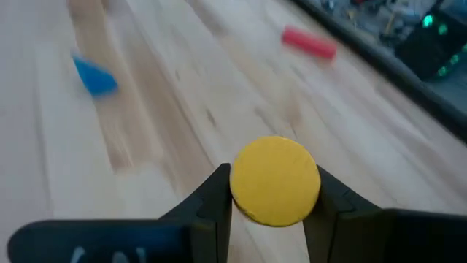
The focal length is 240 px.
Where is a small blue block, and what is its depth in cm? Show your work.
Pixel: (99, 82)
Edge pixels: (82, 81), (101, 67)
Apparent span = sqrt((101 - 82)^2 + (81 - 67)^2) = 24 px
Actual span: about 2.4 cm
Distance = focal length * actual span / apparent span = 240 * 2.4 / 24 = 24.0 cm
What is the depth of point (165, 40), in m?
0.341
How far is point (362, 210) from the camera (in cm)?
6.9
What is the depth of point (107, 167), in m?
0.202
